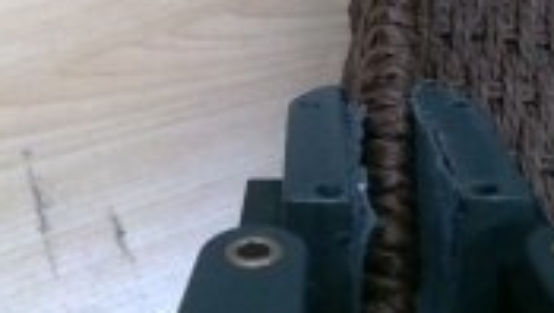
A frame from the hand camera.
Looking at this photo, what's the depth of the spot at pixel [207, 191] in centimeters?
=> 22.3 cm
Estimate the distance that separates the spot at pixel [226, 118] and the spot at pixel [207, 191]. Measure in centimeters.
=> 2.7 cm
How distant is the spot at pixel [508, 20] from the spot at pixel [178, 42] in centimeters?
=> 11.8 cm
